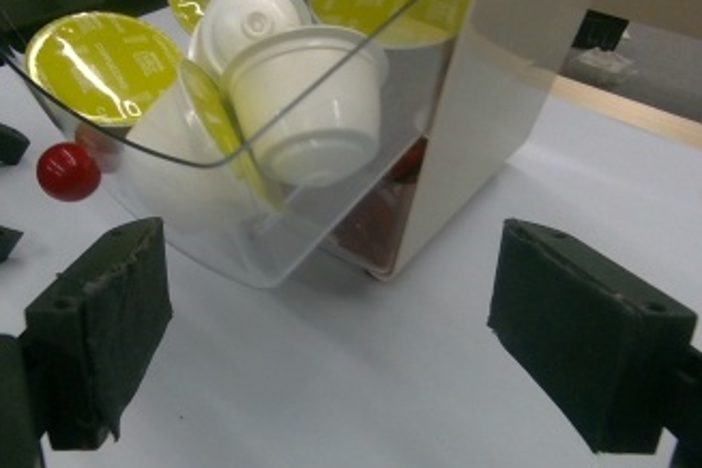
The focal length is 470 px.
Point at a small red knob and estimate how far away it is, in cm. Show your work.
Position in the image: (67, 168)
Opposite edges: (46, 151), (88, 193)
Span in the image = sqrt((88 - 46)^2 + (193 - 151)^2) = 59 px
Real span: about 1.6 cm
Depth = focal length * real span / span in the image = 470 * 1.6 / 59 = 12.7 cm
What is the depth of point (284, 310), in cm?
23.3
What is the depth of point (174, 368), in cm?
21.1
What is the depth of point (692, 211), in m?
0.286
